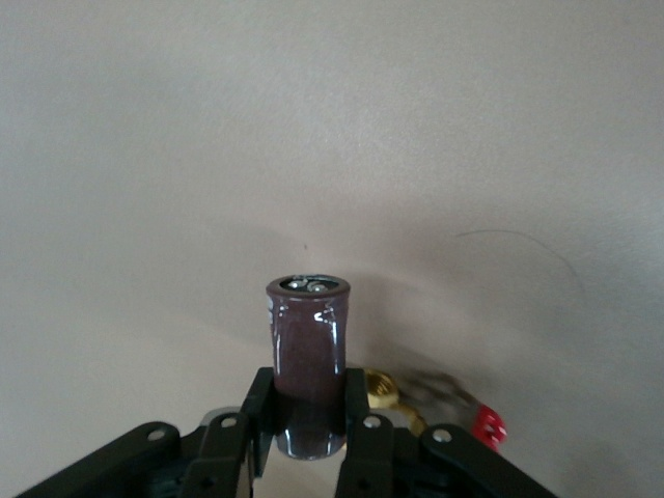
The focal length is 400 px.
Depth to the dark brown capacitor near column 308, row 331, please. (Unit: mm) 134 mm.
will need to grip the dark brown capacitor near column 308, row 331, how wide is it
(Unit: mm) 25 mm.
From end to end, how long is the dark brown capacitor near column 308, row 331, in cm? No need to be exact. 7 cm.
